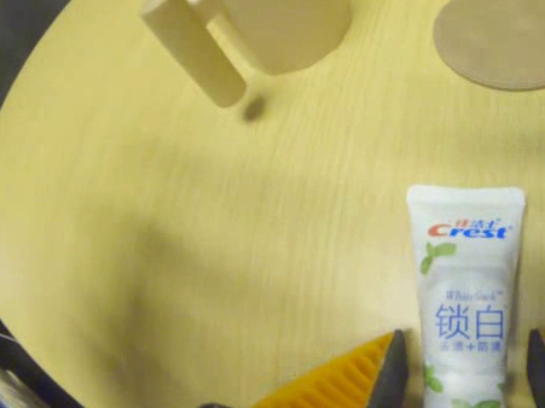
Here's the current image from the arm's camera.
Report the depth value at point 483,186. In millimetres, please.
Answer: 153 millimetres
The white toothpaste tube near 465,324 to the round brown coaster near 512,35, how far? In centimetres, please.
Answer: 18.0 centimetres
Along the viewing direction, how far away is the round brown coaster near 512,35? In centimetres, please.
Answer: 16.8 centimetres
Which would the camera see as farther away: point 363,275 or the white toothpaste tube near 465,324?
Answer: point 363,275
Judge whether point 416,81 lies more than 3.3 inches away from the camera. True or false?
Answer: true
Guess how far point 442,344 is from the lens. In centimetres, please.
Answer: 12.4 centimetres
